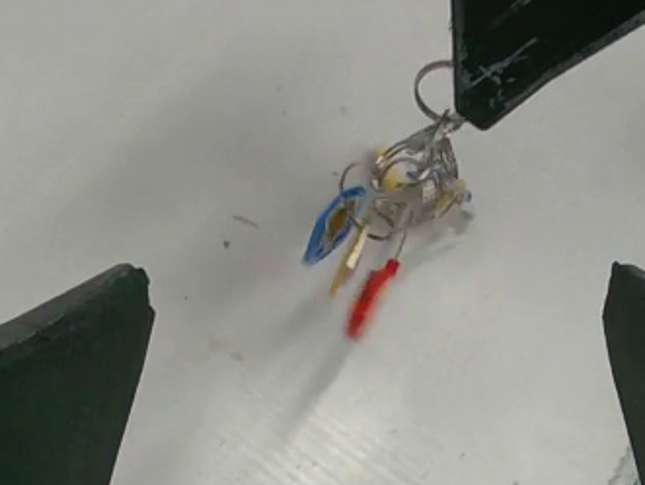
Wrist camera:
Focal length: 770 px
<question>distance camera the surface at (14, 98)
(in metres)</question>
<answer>approximately 0.430 metres</answer>
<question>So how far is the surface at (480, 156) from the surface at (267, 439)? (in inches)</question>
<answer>approximately 7.8 inches</answer>
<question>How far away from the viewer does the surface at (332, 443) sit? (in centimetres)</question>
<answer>approximately 38.2 centimetres</answer>
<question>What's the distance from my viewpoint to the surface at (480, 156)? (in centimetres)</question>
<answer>approximately 44.5 centimetres</answer>
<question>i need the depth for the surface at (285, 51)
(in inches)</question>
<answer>approximately 18.0 inches</answer>
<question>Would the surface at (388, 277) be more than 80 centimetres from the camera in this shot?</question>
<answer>no</answer>
